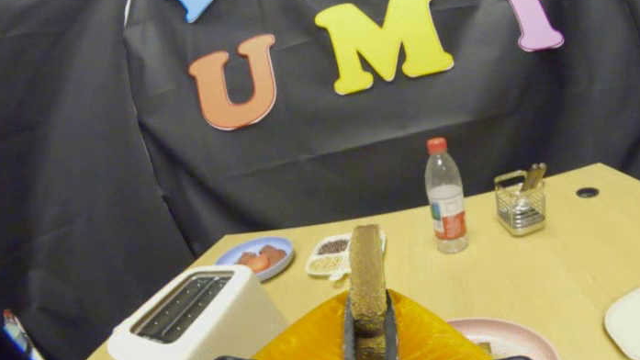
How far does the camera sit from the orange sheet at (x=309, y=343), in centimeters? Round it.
10 centimeters
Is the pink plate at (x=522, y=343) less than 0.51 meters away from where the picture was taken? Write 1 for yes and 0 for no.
1
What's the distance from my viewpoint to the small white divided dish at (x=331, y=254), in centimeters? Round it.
62 centimeters
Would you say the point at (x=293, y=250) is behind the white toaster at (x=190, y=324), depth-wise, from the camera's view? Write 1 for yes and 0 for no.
1
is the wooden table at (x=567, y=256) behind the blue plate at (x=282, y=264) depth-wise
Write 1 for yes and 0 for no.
0
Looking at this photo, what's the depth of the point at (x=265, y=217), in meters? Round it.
0.99 meters
